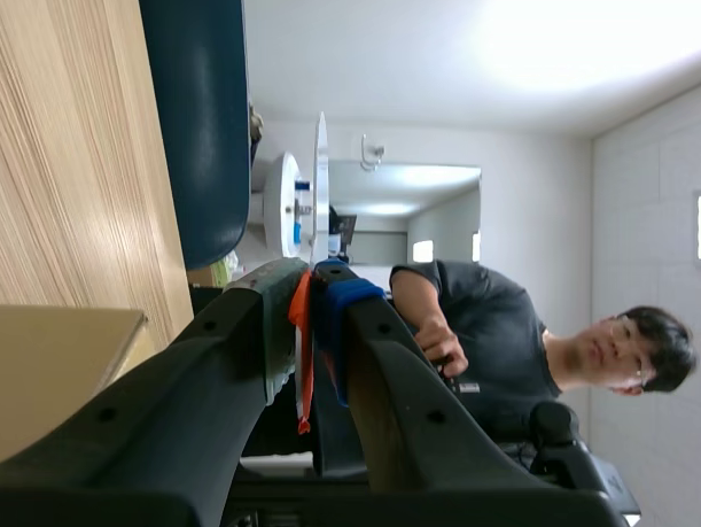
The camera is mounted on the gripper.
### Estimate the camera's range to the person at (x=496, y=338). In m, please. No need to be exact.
1.1

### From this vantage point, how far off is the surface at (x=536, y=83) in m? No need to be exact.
2.0

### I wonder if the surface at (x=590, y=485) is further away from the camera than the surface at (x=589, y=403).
no

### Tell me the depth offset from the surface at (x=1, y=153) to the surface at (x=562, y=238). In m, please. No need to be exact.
2.4

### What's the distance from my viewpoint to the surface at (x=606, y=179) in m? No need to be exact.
2.5

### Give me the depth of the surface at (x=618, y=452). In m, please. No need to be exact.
2.3

